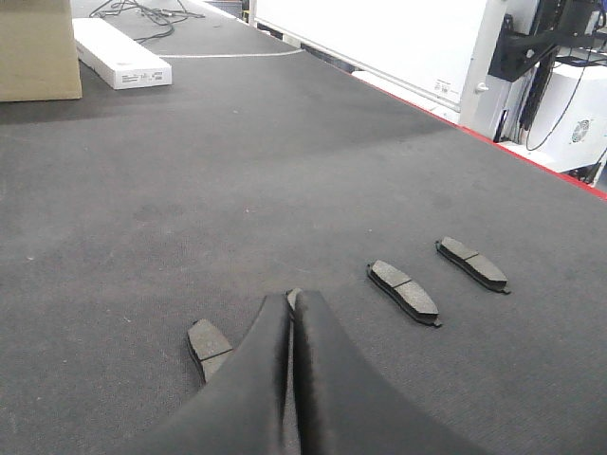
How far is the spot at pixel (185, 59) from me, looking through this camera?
137.3 centimeters.

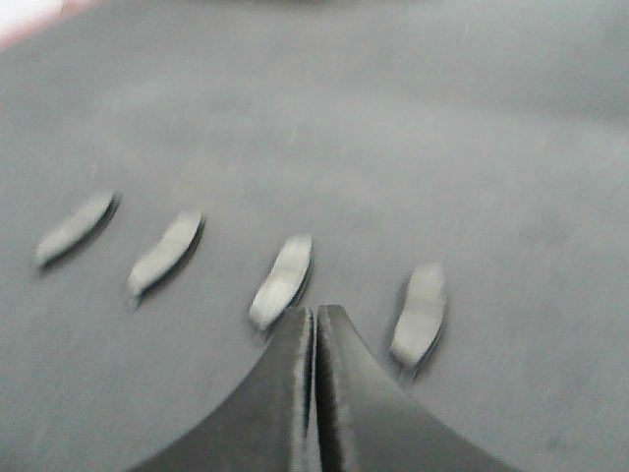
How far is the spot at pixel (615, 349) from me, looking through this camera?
38.9 centimeters.

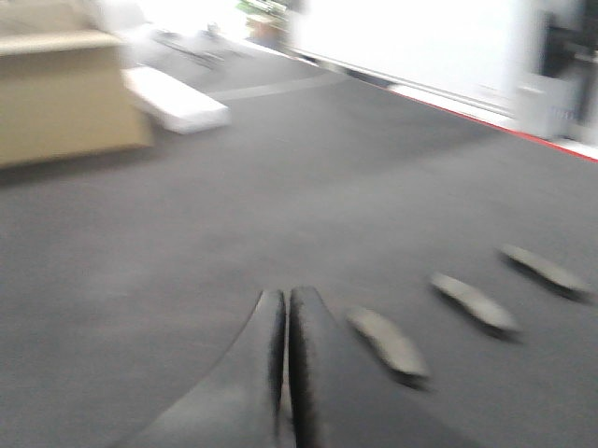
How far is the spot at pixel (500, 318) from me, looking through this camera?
50.7 centimeters.

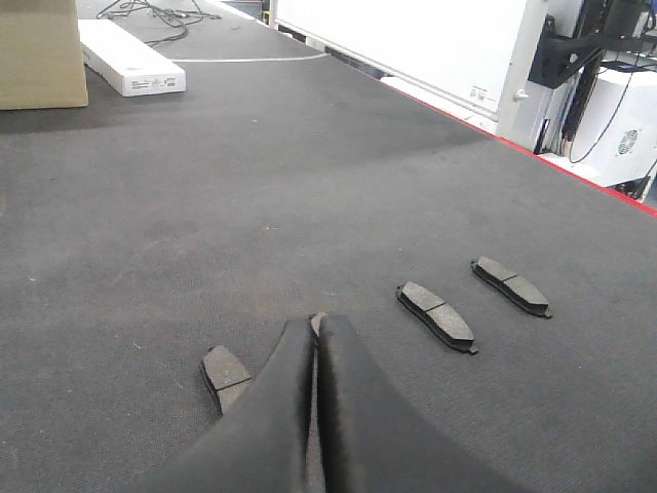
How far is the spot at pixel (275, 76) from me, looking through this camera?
133.9 centimeters.

